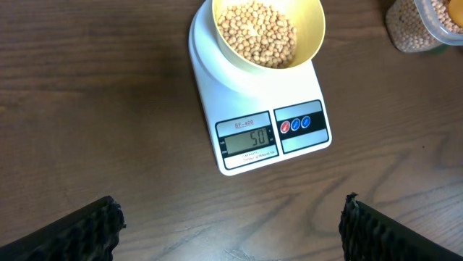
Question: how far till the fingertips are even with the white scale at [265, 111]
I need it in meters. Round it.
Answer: 0.19 m

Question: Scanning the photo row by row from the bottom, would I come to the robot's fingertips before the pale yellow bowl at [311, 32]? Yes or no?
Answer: yes

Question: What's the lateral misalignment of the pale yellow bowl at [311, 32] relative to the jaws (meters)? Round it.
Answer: right 0.09 m

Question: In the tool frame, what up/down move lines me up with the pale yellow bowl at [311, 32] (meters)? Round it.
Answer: up 0.06 m

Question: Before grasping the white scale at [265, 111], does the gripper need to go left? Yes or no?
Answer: no

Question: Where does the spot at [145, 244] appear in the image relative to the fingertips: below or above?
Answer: below

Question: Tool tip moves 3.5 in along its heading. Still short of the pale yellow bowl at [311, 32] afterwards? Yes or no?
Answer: yes

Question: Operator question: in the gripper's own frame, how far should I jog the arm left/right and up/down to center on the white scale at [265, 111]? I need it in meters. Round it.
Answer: right 0.04 m, down 0.03 m

